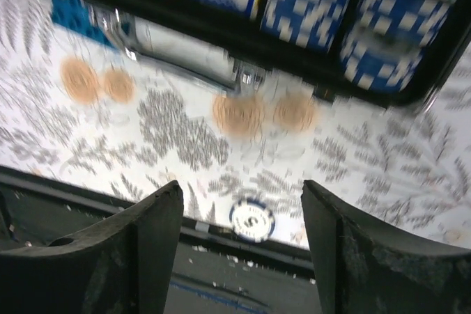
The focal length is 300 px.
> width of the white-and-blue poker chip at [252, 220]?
4.0 cm
